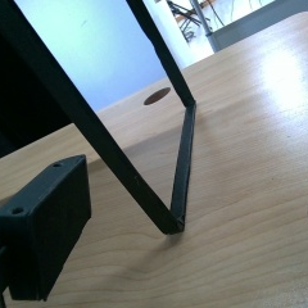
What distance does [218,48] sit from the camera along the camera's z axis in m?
1.77

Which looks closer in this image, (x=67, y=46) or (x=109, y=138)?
(x=109, y=138)

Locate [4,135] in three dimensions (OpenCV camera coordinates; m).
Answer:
(-0.817, -0.102, 1.592)

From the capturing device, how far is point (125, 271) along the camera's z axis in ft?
0.60

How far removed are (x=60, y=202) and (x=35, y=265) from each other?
0.02m

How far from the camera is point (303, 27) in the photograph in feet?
1.17

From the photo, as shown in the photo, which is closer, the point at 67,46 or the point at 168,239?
the point at 168,239

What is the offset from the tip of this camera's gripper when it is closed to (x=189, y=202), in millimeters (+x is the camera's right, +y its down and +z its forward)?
(9, 29, 92)

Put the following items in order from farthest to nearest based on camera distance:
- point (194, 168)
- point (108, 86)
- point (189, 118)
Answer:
1. point (108, 86)
2. point (189, 118)
3. point (194, 168)

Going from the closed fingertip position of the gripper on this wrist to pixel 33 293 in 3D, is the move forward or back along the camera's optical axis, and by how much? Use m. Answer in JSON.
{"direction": "back", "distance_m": 0.040}

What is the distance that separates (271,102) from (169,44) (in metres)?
1.76

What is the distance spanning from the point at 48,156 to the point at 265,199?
427 millimetres

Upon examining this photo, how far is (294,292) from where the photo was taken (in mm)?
117

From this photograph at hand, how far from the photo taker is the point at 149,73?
183.0 centimetres

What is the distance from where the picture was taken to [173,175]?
0.24 meters

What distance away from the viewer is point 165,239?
0.19 m

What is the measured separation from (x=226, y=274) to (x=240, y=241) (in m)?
0.02

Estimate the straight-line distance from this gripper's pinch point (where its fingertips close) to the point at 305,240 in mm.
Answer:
72

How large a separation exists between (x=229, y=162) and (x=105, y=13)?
170.1 cm

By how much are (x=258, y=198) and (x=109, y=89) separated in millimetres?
1838

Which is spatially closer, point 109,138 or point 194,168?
point 109,138

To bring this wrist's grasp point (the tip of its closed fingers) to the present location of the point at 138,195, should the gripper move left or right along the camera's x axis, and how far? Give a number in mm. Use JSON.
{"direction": "left", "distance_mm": 26}

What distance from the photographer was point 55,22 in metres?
1.71

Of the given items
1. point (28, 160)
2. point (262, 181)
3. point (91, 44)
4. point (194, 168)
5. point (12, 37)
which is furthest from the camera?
point (91, 44)

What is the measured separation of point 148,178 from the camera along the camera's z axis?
260mm

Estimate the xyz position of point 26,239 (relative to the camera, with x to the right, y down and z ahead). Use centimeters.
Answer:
(-2.9, 2.0, 6.6)

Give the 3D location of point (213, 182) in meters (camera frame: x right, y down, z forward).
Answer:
(0.045, 0.021, 0.205)
